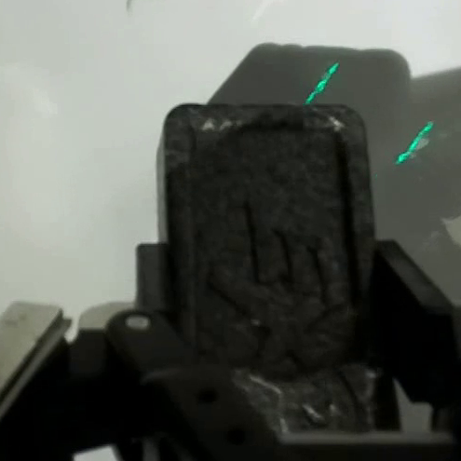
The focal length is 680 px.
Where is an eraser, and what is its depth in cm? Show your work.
Location: (268, 196)
Endpoints: (267, 104), (267, 377)
Span in the image = 377 - 104 = 273 px
Actual span ~ 6.4 cm
Depth = focal length * actual span / span in the image = 680 * 6.4 / 273 = 15.9 cm
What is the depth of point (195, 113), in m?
0.16
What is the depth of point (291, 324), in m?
0.15
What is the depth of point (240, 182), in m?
0.16
